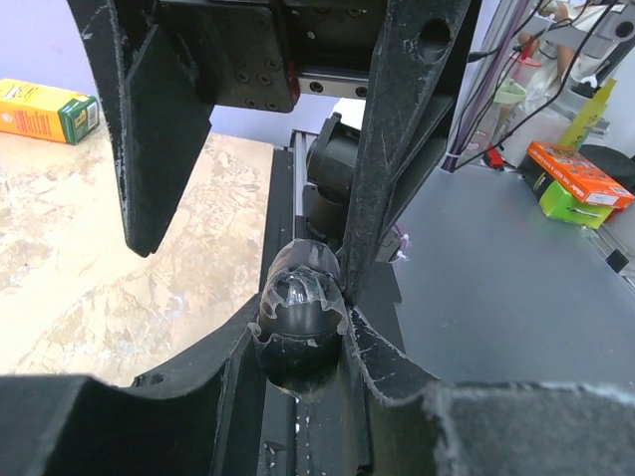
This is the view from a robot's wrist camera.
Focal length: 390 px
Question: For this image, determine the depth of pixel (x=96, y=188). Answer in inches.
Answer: The depth is 19.3 in.

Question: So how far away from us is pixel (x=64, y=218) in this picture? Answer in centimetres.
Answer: Depth: 43.7 cm.

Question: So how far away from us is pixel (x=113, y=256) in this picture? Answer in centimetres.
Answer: Close to 41.0 cm.

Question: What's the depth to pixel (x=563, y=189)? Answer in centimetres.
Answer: Estimated at 66.3 cm.

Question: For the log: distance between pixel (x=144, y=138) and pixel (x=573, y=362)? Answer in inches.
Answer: I get 19.3 in.

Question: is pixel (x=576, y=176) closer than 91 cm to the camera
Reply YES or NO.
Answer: YES

